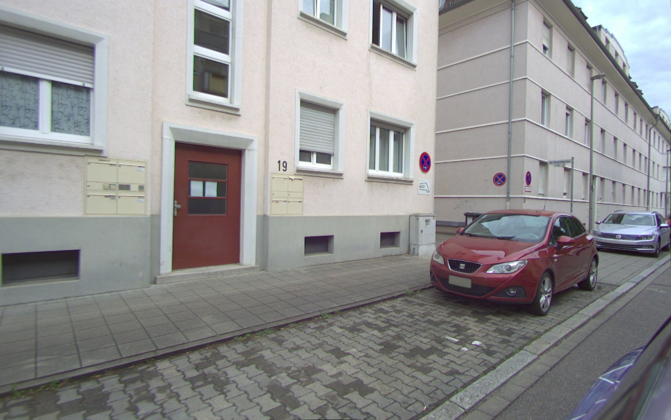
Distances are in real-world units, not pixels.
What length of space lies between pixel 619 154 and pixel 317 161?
26.8m

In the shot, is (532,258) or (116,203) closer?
(532,258)

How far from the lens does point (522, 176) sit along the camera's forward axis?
1400 centimetres

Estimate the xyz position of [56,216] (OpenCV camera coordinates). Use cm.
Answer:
(-364, 13, 460)

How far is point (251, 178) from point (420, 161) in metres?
5.24

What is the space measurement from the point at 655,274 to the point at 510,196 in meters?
6.61

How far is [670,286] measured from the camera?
670 cm

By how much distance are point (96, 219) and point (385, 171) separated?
21.5ft

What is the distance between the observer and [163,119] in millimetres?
5626

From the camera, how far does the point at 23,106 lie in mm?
4574

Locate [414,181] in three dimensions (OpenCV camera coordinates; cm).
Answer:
(234, -65, 975)

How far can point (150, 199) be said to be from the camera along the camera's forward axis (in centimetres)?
549

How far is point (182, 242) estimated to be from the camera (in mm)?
6012

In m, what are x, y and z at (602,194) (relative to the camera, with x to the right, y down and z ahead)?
(16.97, -0.72, 21.70)

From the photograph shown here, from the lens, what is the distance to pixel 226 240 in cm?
653

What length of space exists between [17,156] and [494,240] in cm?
658

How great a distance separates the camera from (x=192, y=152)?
610 centimetres

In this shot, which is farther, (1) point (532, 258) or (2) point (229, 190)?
(2) point (229, 190)

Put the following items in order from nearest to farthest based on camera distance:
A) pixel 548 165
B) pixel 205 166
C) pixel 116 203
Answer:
pixel 116 203 → pixel 205 166 → pixel 548 165

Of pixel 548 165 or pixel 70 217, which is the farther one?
pixel 548 165

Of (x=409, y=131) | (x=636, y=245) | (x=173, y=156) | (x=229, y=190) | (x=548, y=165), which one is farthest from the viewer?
(x=548, y=165)

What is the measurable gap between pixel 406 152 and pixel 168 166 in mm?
6323

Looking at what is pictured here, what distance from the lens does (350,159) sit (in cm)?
813
